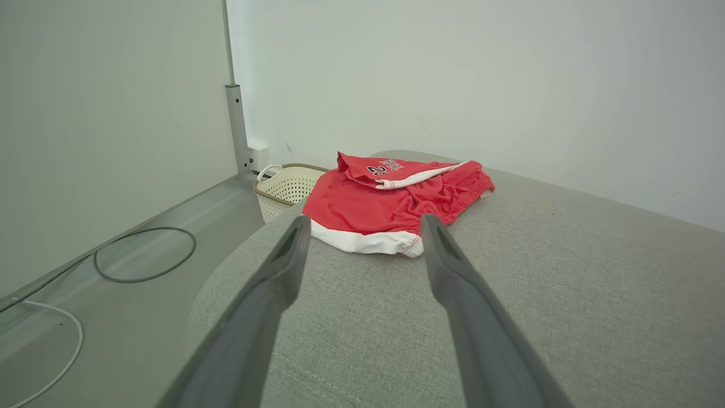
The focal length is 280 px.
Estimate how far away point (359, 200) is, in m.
0.343
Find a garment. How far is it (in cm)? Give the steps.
Location: (371, 199)
Endpoints: (307, 200), (463, 210)
Size in the image = √((463 - 307)² + (210 - 200)²) = 156 px
Actual size ≈ 19.2 cm
Depth = focal length · actual size / size in the image = 280 · 19.2 / 156 = 34.5 cm
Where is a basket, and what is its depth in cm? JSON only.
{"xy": [290, 191], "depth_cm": 90.6}
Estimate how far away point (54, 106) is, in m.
0.480
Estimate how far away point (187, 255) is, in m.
0.722
